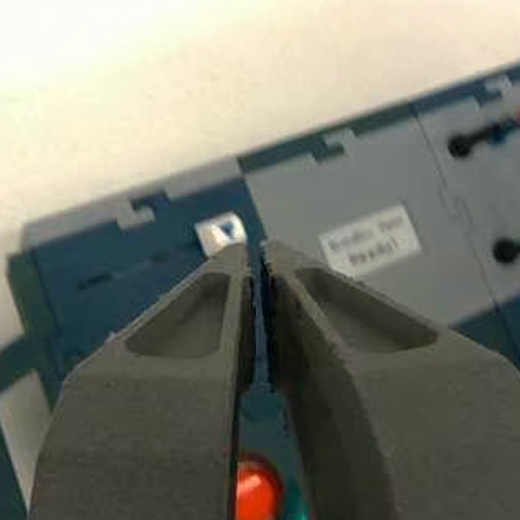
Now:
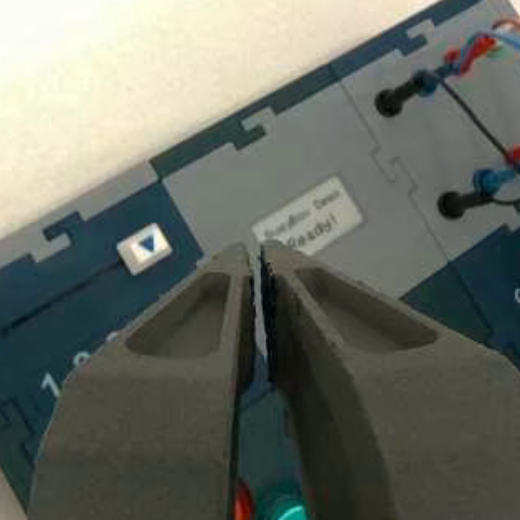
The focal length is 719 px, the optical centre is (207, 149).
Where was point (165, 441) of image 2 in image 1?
on the gripper
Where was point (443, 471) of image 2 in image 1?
on the gripper
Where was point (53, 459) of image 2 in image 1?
on the gripper
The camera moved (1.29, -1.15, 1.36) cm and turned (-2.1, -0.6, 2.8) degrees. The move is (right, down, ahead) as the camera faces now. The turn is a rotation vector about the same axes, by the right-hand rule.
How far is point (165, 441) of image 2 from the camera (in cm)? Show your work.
Same point in image 1: it moves with the camera, so can't triangulate
Depth by eye ~ 7.2 cm
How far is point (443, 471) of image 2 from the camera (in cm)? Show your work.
Same point in image 1: it moves with the camera, so can't triangulate
Depth by eye ~ 7.0 cm
